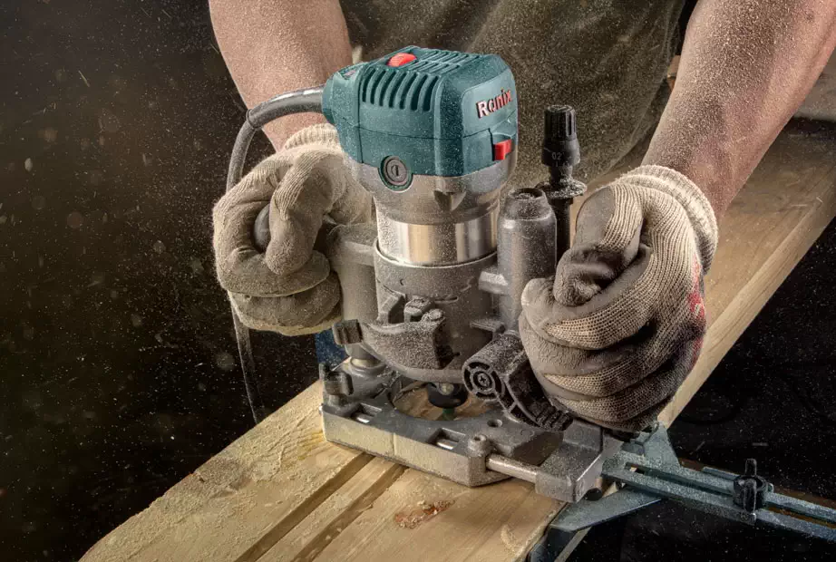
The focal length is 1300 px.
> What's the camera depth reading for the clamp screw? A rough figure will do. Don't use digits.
Seventy-four centimetres
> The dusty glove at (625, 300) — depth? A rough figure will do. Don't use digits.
Sixty-seven centimetres
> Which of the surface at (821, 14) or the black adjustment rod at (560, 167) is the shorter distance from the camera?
The black adjustment rod at (560, 167)
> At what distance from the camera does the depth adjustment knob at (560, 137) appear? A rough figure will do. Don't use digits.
Seventy-one centimetres
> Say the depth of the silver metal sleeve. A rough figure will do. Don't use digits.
Seventy-three centimetres
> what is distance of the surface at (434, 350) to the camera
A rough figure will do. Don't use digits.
Seventy-three centimetres
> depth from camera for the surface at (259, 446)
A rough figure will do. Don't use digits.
Eighty-two centimetres
